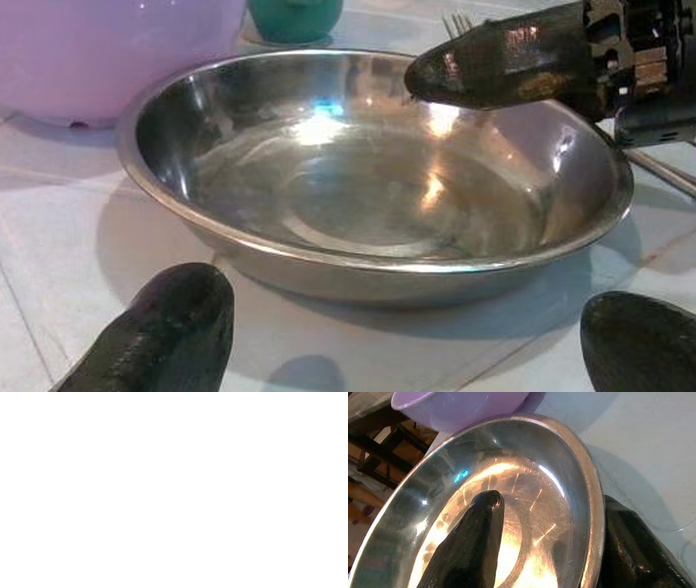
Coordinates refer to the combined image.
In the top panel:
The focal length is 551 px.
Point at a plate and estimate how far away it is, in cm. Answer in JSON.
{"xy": [381, 174], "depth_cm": 21.6}
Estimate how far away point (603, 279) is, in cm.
18.0
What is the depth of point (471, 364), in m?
0.146
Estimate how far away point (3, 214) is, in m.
0.177
